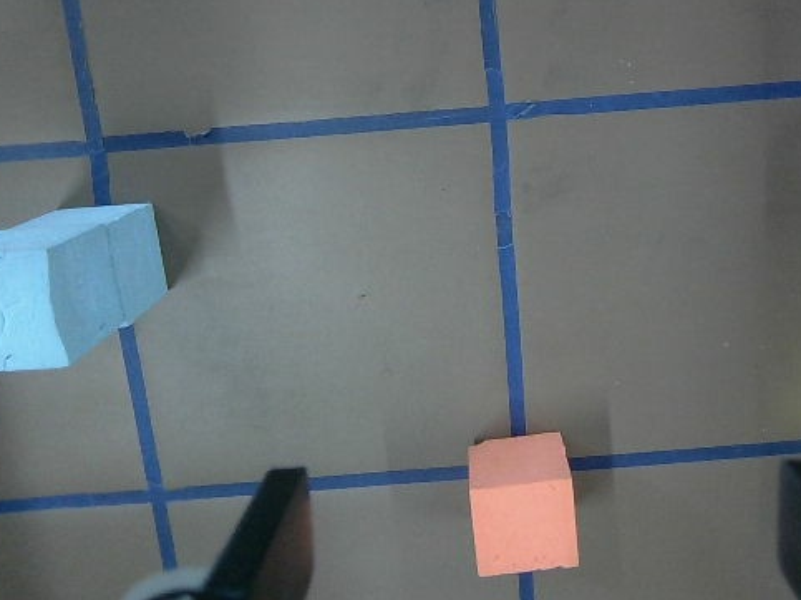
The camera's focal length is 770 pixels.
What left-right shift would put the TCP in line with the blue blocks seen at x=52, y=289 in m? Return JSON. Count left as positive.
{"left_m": 0.216}
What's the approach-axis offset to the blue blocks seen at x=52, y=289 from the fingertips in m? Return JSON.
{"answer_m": 0.204}
